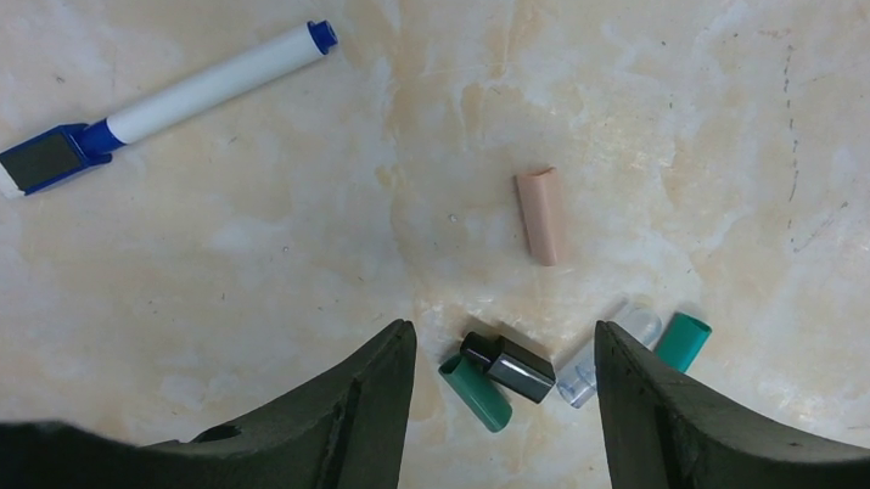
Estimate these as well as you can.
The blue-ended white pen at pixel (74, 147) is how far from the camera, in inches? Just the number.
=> 5.9
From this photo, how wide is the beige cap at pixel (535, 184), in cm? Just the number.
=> 1.3
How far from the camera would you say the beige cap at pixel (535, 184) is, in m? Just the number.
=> 0.162
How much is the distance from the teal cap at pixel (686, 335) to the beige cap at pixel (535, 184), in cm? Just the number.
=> 7.6
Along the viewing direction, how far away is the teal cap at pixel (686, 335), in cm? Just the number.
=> 18.4
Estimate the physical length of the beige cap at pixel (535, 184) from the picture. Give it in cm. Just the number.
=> 3.0
